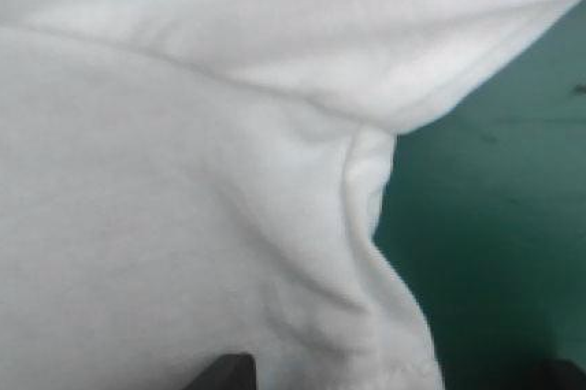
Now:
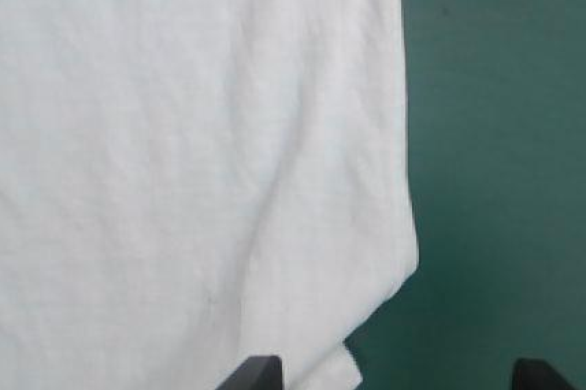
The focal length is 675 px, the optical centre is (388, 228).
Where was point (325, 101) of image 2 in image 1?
out of view
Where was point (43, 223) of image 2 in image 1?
out of view
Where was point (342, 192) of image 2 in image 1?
out of view
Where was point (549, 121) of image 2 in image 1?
out of view
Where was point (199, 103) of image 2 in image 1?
out of view
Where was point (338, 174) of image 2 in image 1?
out of view
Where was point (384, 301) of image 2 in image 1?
out of view
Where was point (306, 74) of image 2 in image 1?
out of view
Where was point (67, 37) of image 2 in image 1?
out of view
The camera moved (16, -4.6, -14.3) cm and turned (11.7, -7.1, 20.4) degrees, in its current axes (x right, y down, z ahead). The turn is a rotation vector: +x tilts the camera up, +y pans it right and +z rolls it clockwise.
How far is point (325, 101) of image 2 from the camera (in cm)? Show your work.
In image 1: out of view, so can't triangulate
Depth: about 24.8 cm
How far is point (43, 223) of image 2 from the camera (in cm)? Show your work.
In image 1: out of view, so can't triangulate
Depth: about 25.1 cm
